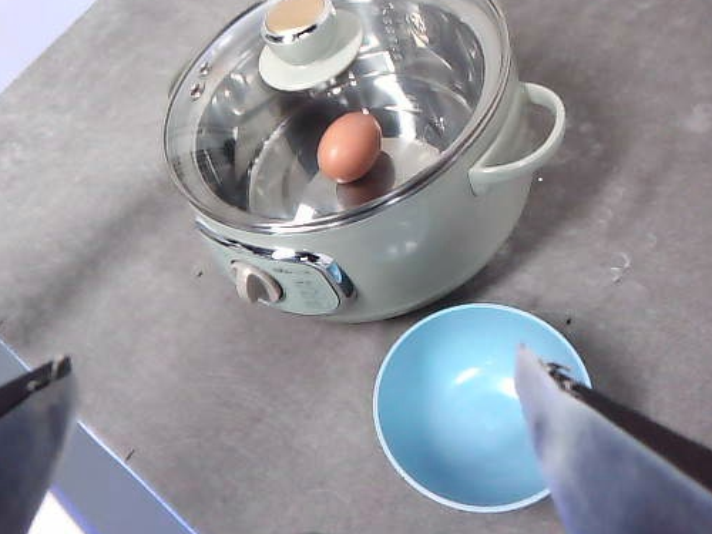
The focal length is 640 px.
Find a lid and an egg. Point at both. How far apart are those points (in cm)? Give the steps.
Lid: at (378, 66), depth ~ 50.8 cm
Egg: at (349, 148), depth ~ 46.2 cm
Gap in the image plane ~ 7.7 cm
Depth gap = 50.8 - 46.2 = 4.6 cm
Distance = sqrt(gap in the image plane**2 + depth gap**2) = sqrt(7.7**2 + 4.6**2) = 9.0 cm
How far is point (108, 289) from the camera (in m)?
0.592
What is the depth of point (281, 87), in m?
0.401
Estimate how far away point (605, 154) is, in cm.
48.5
